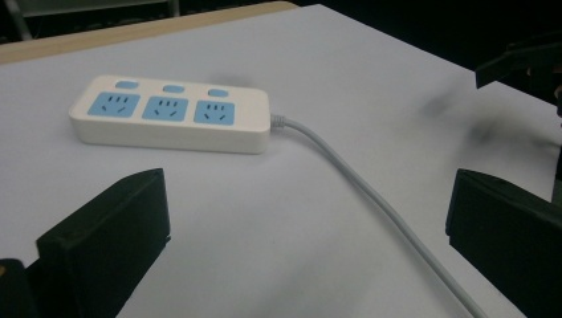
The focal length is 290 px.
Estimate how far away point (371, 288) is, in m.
0.201
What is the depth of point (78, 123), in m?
0.232
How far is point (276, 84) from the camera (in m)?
0.371
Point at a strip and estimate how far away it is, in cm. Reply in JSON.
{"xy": [170, 114], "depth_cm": 24.9}
